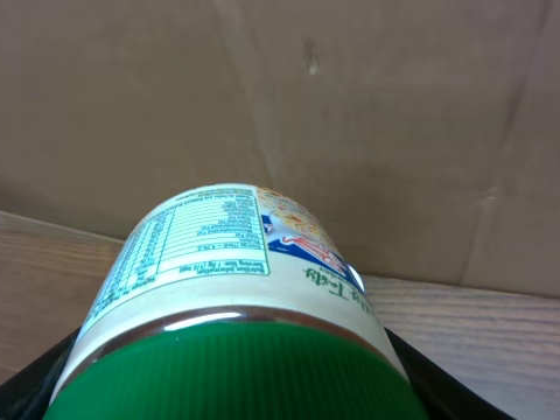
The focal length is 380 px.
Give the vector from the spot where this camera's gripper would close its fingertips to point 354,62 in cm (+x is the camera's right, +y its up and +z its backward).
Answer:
(4.8, 11.1, -10.5)

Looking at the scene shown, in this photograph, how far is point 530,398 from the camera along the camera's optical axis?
28.6 cm

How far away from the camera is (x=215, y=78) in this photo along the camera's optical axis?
0.23 m

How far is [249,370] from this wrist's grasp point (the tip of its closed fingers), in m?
0.04

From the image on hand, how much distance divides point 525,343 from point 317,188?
0.20 meters

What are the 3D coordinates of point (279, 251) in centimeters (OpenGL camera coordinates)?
(0.0, -0.9, -8.1)

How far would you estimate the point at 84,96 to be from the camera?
274 mm

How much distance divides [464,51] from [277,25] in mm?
89

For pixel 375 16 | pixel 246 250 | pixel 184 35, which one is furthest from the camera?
pixel 184 35

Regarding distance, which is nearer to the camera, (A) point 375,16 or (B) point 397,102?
(A) point 375,16

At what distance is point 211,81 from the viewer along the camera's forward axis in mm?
232

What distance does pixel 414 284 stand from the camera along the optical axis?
35.3 cm

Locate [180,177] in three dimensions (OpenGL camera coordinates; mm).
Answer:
(-90, 29, -332)

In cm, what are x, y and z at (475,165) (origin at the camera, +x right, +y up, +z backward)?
(11.5, 2.7, -23.6)

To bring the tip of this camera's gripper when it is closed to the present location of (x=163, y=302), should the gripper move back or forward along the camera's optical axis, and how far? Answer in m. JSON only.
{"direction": "back", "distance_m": 0.028}

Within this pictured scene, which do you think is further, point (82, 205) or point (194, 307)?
point (82, 205)

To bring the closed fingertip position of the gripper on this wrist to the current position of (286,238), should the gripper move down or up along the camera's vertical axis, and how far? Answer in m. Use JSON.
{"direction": "up", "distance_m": 0.028}

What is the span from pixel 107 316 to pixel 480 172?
232 mm

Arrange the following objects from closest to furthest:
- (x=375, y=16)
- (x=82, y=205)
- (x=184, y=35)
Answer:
1. (x=375, y=16)
2. (x=184, y=35)
3. (x=82, y=205)

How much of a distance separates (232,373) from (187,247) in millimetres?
32

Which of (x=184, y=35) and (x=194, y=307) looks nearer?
(x=194, y=307)

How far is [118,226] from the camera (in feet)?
1.51

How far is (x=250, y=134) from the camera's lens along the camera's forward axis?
0.26 meters

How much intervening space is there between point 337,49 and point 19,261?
503 millimetres

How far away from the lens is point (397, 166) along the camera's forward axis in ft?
0.83

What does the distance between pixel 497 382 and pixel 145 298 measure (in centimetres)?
31.3

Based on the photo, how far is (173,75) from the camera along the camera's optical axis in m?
0.24
